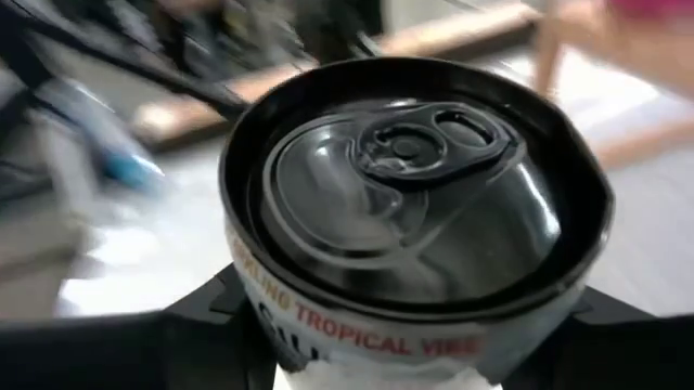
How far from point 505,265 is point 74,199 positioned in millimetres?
515

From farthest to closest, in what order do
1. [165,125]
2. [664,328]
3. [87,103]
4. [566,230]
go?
[165,125] > [87,103] > [566,230] > [664,328]

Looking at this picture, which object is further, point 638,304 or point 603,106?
point 603,106

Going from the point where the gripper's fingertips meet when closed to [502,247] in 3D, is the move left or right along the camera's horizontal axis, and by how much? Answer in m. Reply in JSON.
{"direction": "right", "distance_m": 0.019}

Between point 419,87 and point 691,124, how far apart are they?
18.41 inches

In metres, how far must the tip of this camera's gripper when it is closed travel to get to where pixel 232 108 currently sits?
0.385

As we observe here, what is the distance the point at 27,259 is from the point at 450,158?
22.40 inches

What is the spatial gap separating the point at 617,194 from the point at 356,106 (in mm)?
358

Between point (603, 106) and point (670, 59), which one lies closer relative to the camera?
point (670, 59)

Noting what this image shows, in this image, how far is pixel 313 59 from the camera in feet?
1.609

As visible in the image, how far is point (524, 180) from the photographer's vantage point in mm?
73

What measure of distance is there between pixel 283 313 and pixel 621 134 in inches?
18.65

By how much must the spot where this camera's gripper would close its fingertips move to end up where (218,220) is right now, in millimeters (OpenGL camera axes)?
(-164, -13, -315)

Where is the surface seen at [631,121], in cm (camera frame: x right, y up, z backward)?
(33.6, 8.5, -40.7)

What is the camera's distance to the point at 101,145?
0.410 metres

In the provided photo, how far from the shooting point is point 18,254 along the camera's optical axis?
1.480 feet

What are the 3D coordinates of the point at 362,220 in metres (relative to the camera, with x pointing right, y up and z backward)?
(0.003, -0.005, -0.066)

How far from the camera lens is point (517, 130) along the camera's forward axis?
8.4 centimetres

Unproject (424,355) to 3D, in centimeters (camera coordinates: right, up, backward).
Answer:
(1.2, -2.5, -5.5)

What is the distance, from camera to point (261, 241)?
6.7cm

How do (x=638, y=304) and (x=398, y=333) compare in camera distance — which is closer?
(x=398, y=333)

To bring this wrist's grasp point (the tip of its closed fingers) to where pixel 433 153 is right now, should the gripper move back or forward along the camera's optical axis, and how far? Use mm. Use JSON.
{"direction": "back", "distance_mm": 35}

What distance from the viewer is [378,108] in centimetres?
8.8

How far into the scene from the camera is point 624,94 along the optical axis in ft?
1.469

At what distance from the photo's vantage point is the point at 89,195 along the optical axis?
43.8cm

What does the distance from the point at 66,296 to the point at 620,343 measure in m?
0.486

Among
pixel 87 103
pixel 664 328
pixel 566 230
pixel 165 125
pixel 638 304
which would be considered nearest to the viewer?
pixel 664 328
